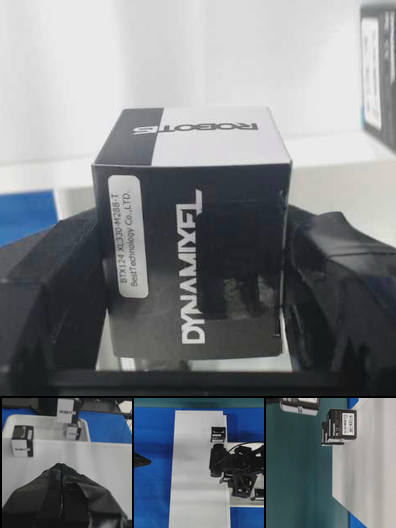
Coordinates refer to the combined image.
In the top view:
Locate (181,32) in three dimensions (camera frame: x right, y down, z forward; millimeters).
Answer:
(-8, -79, 256)

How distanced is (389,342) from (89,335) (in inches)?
2.97

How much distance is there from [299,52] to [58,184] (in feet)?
0.45

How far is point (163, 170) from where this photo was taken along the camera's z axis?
0.370 ft

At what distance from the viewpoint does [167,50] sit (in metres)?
0.26

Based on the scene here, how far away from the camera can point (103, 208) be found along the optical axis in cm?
11.9

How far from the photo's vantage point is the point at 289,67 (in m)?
0.26

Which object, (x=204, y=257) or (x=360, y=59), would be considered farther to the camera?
(x=360, y=59)

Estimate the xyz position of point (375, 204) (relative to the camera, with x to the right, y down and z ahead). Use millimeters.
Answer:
(117, 4, 360)

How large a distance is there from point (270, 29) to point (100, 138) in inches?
3.89

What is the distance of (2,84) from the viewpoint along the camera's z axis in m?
0.27

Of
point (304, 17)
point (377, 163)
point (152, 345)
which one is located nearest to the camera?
point (152, 345)

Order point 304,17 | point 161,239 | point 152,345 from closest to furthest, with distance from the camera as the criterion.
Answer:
point 161,239
point 152,345
point 304,17

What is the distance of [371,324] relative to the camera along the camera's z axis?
0.08 meters

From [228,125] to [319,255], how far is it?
0.05m

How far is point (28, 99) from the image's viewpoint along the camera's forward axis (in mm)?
268

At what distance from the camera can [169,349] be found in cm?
14.0

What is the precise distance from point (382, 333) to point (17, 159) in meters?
0.24

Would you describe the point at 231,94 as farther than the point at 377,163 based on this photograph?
No

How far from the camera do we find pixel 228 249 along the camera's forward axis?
0.12 meters

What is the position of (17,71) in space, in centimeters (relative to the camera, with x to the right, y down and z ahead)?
(-9.0, -6.3, 26.4)

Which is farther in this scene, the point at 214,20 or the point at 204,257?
the point at 214,20

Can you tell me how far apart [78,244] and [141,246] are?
0.02 meters
